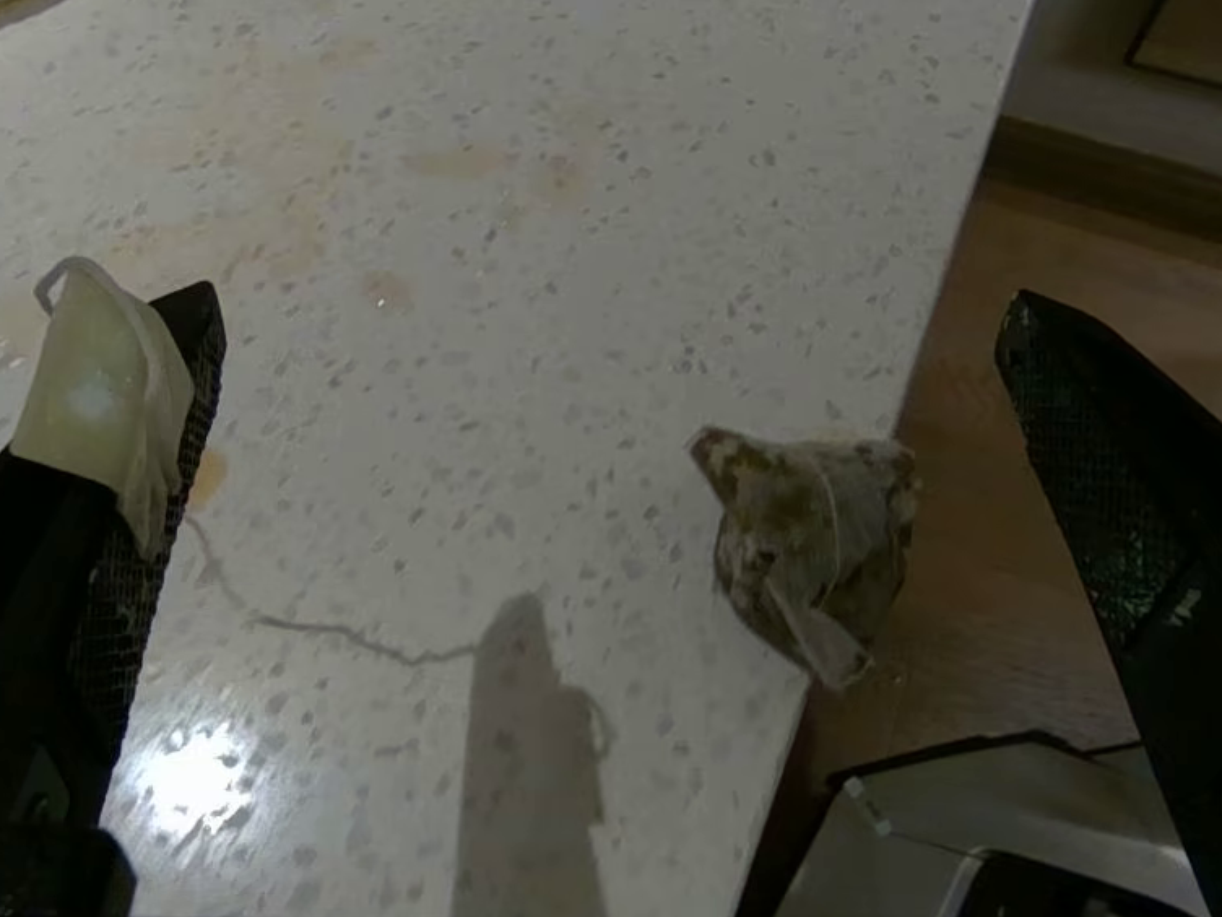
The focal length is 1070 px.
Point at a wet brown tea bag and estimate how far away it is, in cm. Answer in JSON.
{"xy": [808, 555], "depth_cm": 16.0}
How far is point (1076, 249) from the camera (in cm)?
119.1
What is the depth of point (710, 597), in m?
0.185
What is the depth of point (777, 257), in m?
0.218
